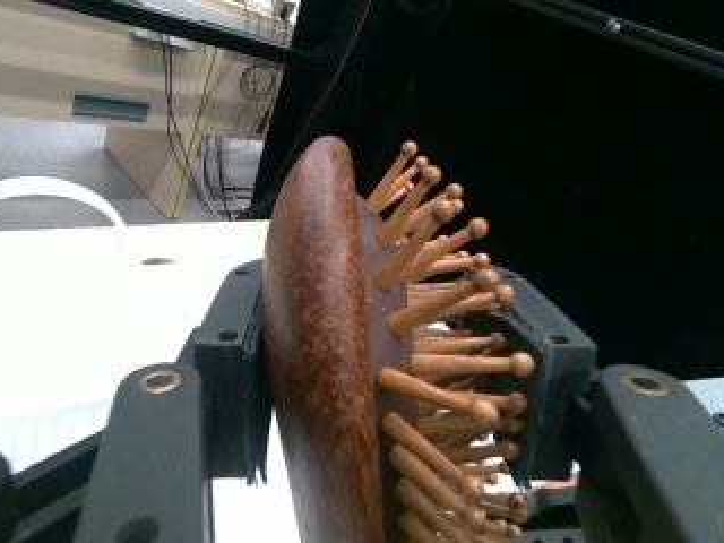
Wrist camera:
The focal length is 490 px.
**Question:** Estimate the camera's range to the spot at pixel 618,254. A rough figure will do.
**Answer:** Roughly 1.2m.

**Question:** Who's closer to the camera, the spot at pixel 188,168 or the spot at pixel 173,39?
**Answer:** Pretty sure it's the spot at pixel 173,39.

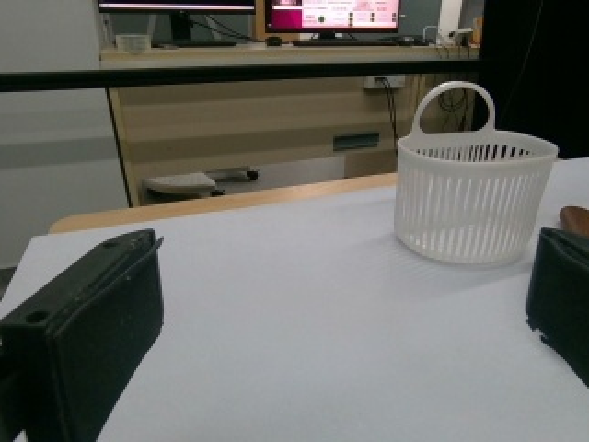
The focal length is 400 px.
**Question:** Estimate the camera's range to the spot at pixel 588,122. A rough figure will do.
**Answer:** Roughly 1.4m.

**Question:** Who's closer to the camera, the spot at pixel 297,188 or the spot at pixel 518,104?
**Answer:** Pretty sure it's the spot at pixel 297,188.

